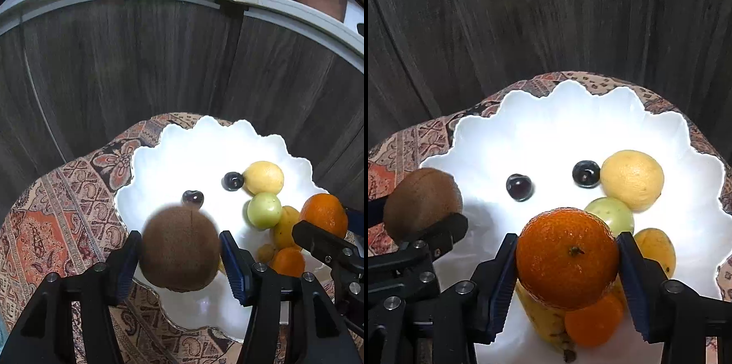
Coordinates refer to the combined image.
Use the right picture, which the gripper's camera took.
How far apart are the spot at 427,38 and the banana at 541,320 in real space, point to point? 15.4 inches.
How far apart are the spot at 709,83 and the spot at 725,150 in real space, point to point? 4.2 inches.
How far apart are the spot at 368,116 and the spot at 525,66 in real space, point to point? 12.0 inches.
How far apart are the spot at 519,26 and the spot at 708,164 in real space, point to point? 13.1 inches.
